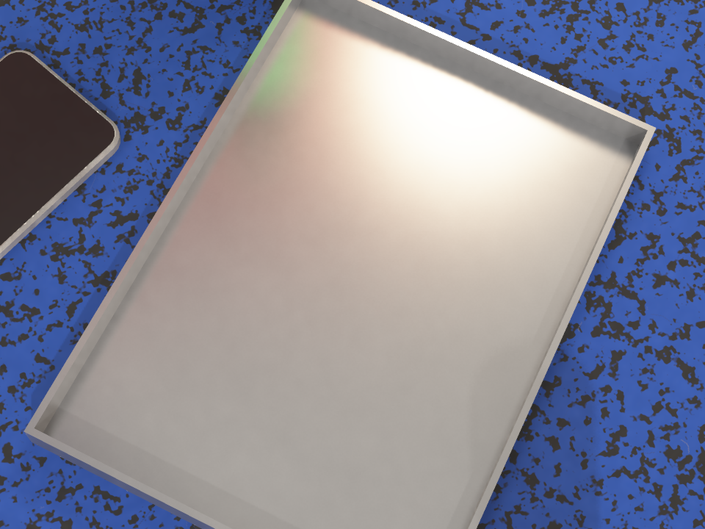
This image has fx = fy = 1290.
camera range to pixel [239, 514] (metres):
0.547
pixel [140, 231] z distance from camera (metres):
0.595
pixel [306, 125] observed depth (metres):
0.617
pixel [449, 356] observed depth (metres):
0.578
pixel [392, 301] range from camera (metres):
0.586
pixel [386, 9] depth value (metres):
0.625
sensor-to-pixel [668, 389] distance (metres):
0.582
